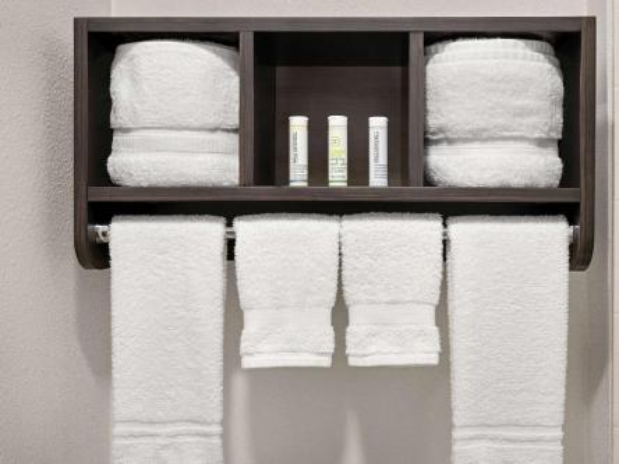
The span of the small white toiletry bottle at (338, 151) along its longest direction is 0.3 feet.
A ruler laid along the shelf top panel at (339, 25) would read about 2.0 feet.
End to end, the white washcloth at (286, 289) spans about 0.6 feet.
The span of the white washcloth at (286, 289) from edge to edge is 0.4 feet.
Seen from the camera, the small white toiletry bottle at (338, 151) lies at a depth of 4.7 feet.
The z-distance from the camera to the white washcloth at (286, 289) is 4.6 feet.
